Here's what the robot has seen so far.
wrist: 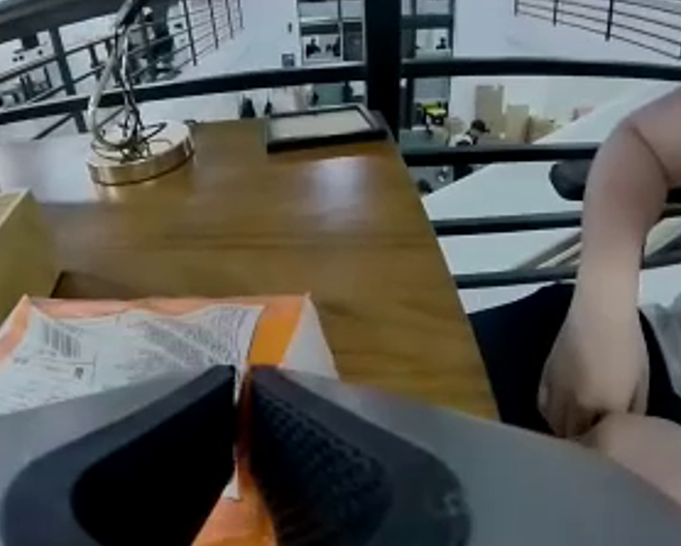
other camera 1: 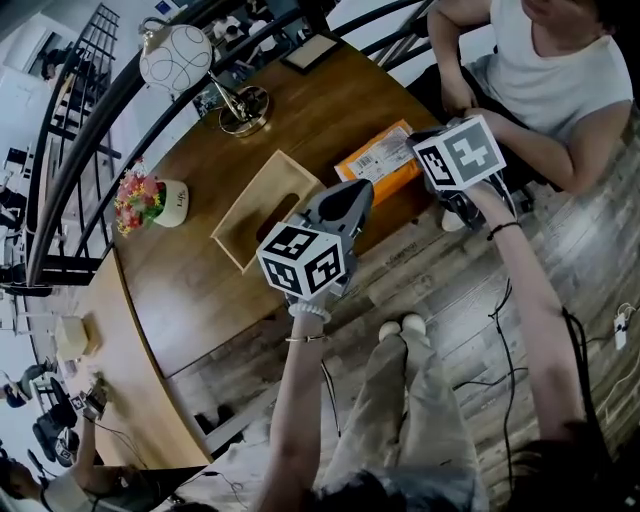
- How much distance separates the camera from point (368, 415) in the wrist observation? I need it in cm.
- 9.3 cm
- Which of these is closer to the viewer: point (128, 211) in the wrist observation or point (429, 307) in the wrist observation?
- point (429, 307) in the wrist observation
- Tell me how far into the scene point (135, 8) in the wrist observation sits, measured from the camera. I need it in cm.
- 32.1 cm
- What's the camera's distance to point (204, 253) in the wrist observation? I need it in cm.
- 29.2 cm
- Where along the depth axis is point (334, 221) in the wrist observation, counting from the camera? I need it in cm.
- 32.6 cm
